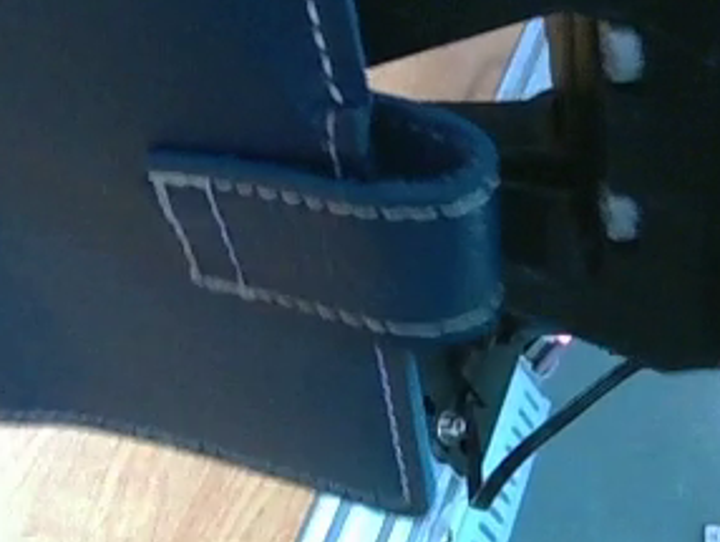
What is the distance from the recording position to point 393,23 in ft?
0.335

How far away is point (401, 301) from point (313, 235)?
0.036 ft

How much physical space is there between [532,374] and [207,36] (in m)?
0.465

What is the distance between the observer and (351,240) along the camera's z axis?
0.096 metres

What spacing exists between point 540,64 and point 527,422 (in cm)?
20.2

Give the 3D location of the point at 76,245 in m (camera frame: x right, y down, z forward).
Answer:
(-0.034, -0.003, 0.116)

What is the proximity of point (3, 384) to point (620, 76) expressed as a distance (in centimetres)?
9.7

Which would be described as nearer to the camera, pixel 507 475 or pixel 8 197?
pixel 8 197

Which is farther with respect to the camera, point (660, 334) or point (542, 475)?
point (542, 475)

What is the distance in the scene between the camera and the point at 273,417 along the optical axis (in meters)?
0.126

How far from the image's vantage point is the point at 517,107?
0.146m

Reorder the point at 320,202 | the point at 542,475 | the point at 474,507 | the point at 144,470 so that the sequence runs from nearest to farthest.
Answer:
the point at 320,202 < the point at 144,470 < the point at 474,507 < the point at 542,475

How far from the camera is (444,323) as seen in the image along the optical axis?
10.1 centimetres

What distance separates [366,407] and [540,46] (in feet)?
1.620

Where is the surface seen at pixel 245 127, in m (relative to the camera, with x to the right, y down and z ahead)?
(-0.011, -0.014, 0.095)

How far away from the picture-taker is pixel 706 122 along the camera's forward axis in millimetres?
97

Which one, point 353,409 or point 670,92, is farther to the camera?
point 353,409

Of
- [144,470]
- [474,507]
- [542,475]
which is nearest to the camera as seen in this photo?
[144,470]

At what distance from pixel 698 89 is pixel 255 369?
0.192 feet

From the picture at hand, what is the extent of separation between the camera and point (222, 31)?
0.293 feet

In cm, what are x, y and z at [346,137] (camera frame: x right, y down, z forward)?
(-0.1, -1.3, 9.2)

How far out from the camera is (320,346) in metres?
0.111

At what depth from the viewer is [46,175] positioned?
109mm
